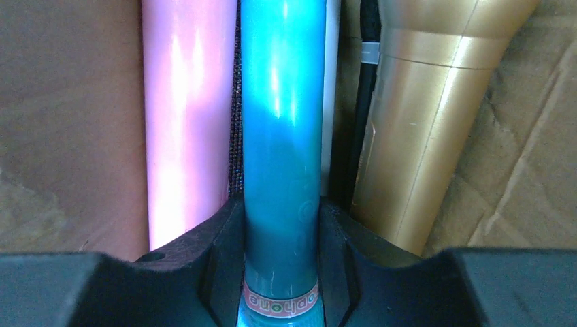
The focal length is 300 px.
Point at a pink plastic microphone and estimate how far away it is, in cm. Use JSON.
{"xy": [189, 26], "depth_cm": 10.3}
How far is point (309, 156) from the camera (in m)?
0.115
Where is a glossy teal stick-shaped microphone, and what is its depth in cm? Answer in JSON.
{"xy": [281, 23], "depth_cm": 9.7}
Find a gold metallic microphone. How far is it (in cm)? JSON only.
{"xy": [446, 37], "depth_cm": 8.5}
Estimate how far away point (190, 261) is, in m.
0.065
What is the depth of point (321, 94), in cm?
11.2
